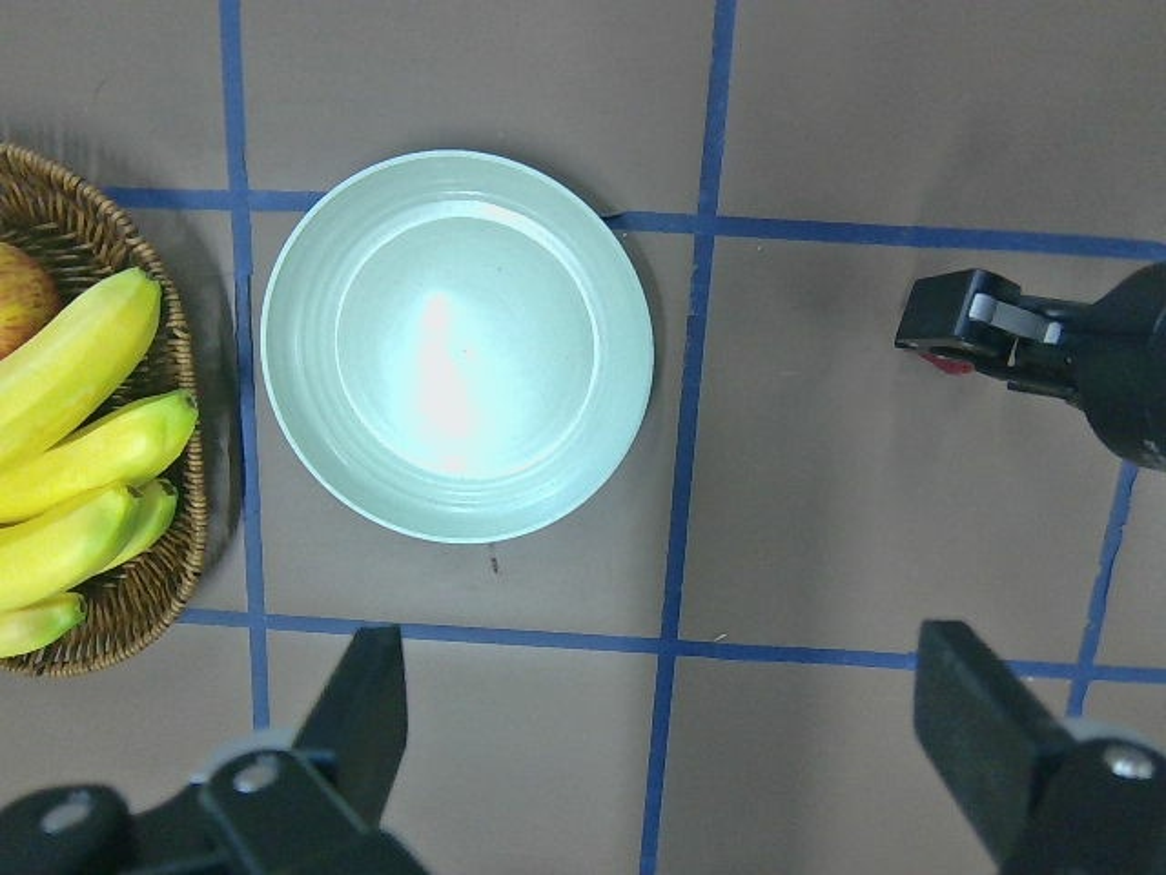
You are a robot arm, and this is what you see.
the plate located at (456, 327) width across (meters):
0.196
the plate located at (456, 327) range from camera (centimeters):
44.1
